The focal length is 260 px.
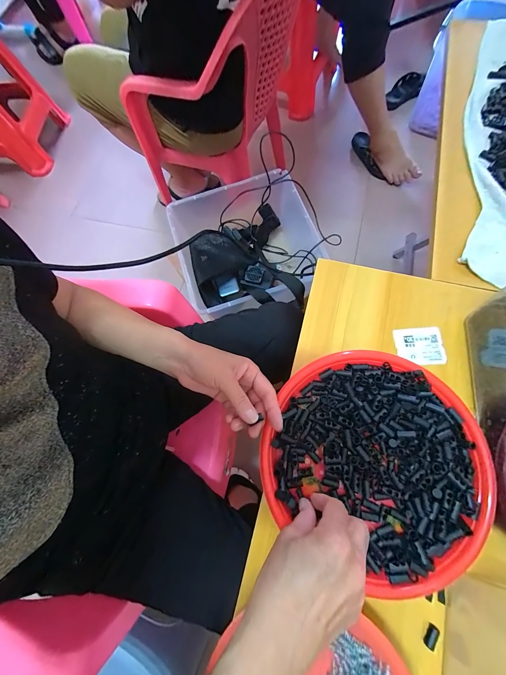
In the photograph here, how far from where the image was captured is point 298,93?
3.353ft

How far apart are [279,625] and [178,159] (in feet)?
3.057

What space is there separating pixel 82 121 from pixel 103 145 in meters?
0.142

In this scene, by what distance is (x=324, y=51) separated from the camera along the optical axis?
0.955 metres

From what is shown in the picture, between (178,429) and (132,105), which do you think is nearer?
(178,429)

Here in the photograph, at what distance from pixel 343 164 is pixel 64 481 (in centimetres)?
133.1

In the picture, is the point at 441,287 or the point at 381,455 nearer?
the point at 381,455

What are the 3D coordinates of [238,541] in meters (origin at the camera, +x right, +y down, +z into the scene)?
(-0.021, 0.298, 0.375)

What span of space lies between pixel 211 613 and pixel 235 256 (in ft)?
2.090

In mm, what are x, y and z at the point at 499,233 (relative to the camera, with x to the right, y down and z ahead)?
(360, -151, 375)

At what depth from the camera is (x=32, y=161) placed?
1092mm

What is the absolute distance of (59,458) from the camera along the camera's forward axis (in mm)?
253

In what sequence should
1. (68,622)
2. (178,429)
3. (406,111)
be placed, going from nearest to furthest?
(68,622)
(178,429)
(406,111)

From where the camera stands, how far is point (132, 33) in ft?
1.728

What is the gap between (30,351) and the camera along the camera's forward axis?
241 millimetres

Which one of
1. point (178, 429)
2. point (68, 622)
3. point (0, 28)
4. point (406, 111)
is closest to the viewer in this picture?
point (68, 622)

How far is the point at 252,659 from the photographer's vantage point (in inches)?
6.62

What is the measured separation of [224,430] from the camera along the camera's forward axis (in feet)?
1.768

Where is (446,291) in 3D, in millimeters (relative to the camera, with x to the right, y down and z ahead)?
(264, -62, 350)

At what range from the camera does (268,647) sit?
17.0 cm

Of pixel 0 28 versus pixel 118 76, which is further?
pixel 0 28

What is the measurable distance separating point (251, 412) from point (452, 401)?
0.231 m

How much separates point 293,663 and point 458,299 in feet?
1.328
